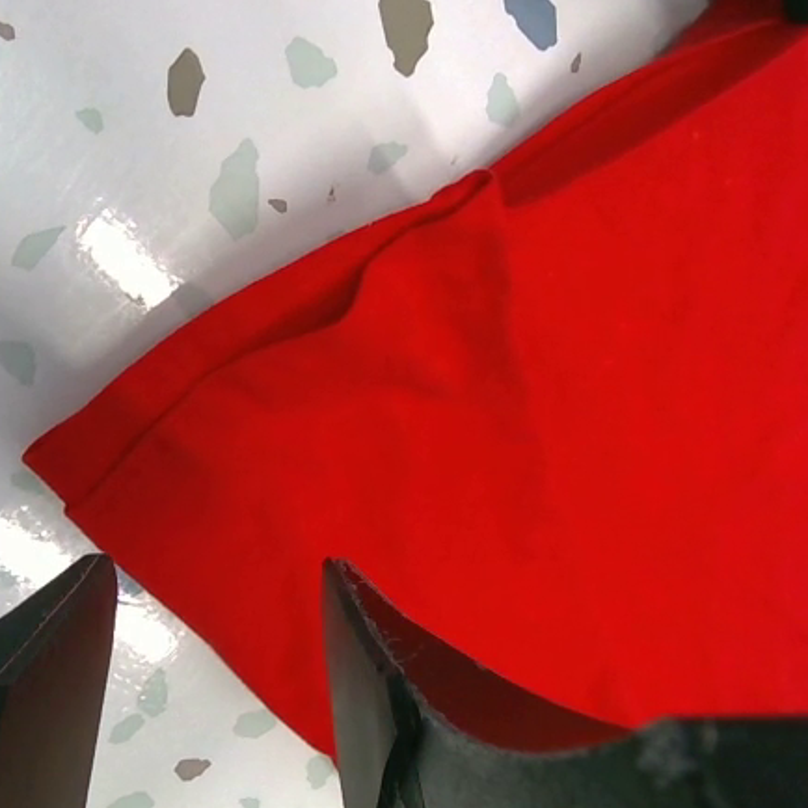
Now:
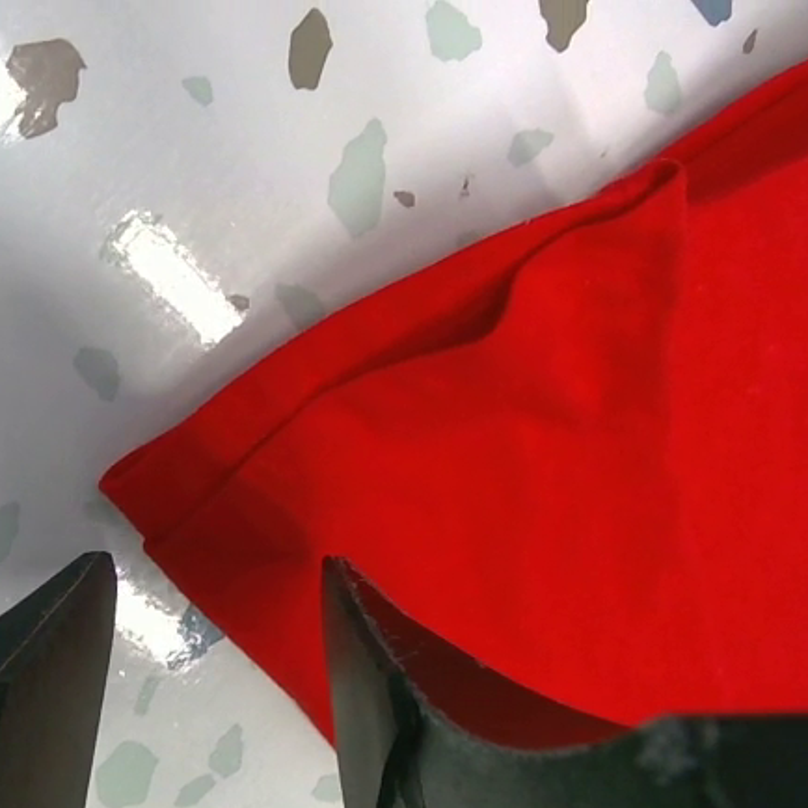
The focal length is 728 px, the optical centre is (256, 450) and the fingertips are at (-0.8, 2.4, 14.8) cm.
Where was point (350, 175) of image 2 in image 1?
[228, 187]
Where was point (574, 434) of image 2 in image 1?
[441, 404]
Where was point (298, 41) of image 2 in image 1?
[175, 76]
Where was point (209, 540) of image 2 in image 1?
[122, 503]
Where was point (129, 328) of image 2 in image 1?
[41, 323]
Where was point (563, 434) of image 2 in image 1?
[430, 404]
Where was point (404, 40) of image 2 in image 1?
[268, 71]
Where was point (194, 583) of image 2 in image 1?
[111, 542]
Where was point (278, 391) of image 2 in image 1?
[173, 372]
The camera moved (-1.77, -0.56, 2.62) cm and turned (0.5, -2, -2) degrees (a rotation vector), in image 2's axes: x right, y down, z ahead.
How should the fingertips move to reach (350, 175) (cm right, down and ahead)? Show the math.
Same point in image 1: (228, 187)
Lens distortion: small
Corrected for the turn = (228, 187) rotated by (-0.5, 2, 2) degrees = (263, 194)
Shift in x = 263 - 350 = -87 px
Pixels from centre = 263 - 256 = 7 px
Depth = (focal length × move right - pixels from centre × move ahead) / shift = (728 × (-1.77) - 7 × 2.62) / (-87) = (-1288.56 - 18.34) / (-87) = -1306.9 / (-87) = 15.0 cm
Right of the camera = (x - centre x) × depth / focal length = (350 - 256) × 15.0 / 728 = 1.9 cm
Down from the camera = (y - centre y) × depth / focal length = (175 - 450) × 15.0 / 728 = -5.7 cm
From the fingertips = (right, down, depth) - fingertips = (1.9, -5.7, 15.0) - (-0.8, 2.4, 14.8) = (2.7, -8.1, 0.2) cm
Between the fingers? no
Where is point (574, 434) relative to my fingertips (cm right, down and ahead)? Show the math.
Same point in image 1: (441, 404)
Lens distortion: small
Corrected for the turn = (441, 404) rotated by (-0.5, 2, 2) degrees = (470, 417)
Shift in x = 470 - 574 = -104 px
Pixels from centre = 470 - 256 = 214 px
Depth = (focal length × move right - pixels from centre × move ahead) / shift = (728 × (-1.77) - 214 × 2.62) / (-104) = (-1288.56 - 560.68) / (-104) = -1849.24 / (-104) = 17.8 cm
Right of the camera = (x - centre x) × depth / focal length = (574 - 256) × 17.8 / 728 = 7.8 cm
Down from the camera = (y - centre y) × depth / focal length = (434 - 450) × 17.8 / 728 = -0.4 cm
From the fingertips = (right, down, depth) - fingertips = (7.8, -0.4, 17.8) - (-0.8, 2.4, 14.8) = (8.6, -2.8, 3.0) cm
Between the fingers? no
